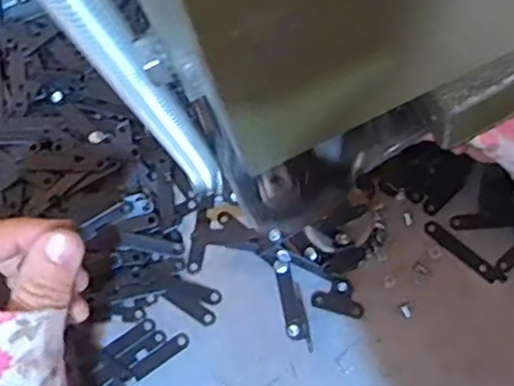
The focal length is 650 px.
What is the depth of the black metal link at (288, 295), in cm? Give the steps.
Endpoints: (283, 262), (298, 339)
Real size ≈ 4.4 cm
Size in the image = √((298 - 283)² + (339 - 262)²) = 78 px
Distance from the camera = focal length · real size / size in the image = 650 · 4.4 / 78 = 36.7 cm
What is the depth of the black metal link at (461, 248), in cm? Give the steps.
Endpoints: (425, 223), (496, 280)
Real size ≈ 5.2 cm
Size in the image = √((496 - 425)² + (280 - 223)²) = 91 px
Distance from the camera = focal length · real size / size in the image = 650 · 5.2 / 91 = 37.1 cm
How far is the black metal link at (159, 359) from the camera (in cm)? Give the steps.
Endpoints: (132, 375), (188, 336)
Real size ≈ 3.7 cm
Size in the image = √((188 - 132)² + (375 - 336)²) = 68 px
Distance from the camera = focal length · real size / size in the image = 650 · 3.7 / 68 = 35.4 cm
